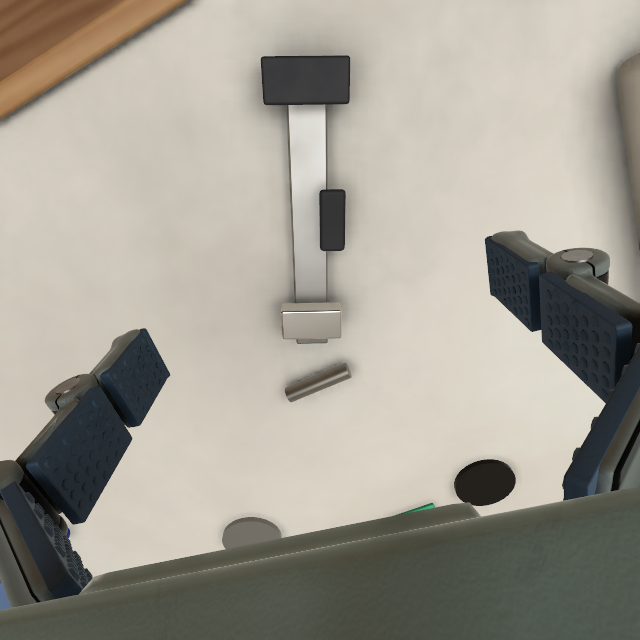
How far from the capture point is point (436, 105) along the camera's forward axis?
0.314 m

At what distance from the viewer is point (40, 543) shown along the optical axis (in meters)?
0.082

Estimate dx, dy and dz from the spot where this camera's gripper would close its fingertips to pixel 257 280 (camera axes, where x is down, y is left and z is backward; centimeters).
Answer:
(-3.1, 5.4, -20.3)

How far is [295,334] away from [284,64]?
0.201 metres

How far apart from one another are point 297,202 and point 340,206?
38 mm

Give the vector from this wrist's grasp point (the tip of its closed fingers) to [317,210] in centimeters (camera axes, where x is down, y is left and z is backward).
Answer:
(-8.5, 0.0, -16.9)

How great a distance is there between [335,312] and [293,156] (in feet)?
0.420

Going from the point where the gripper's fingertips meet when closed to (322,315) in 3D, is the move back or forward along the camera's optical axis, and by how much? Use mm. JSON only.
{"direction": "forward", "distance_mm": 186}

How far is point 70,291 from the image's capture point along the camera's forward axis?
0.374 metres

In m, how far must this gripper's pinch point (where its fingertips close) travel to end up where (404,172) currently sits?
0.212

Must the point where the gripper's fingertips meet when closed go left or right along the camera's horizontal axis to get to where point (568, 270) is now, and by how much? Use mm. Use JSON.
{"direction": "right", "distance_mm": 72}

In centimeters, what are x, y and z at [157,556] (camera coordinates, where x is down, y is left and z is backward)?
(30.6, 21.0, -54.3)

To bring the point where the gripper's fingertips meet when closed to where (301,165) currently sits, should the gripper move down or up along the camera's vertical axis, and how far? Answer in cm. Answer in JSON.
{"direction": "up", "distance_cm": 11.5}

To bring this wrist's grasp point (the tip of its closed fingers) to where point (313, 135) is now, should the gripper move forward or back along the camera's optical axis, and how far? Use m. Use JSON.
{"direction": "forward", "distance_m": 0.143}

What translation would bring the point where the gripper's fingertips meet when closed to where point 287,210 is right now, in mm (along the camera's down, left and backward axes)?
(-87, 25, -176)

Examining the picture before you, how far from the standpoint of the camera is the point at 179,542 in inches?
20.92

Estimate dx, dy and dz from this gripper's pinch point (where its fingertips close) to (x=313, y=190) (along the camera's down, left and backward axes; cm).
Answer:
(-9.9, 0.3, -16.1)

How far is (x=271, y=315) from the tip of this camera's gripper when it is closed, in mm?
224

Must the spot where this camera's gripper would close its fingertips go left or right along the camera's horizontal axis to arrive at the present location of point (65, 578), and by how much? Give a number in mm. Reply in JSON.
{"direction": "left", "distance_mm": 43}

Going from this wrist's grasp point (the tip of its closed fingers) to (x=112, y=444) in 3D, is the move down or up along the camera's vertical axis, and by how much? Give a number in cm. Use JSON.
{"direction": "down", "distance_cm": 4.4}
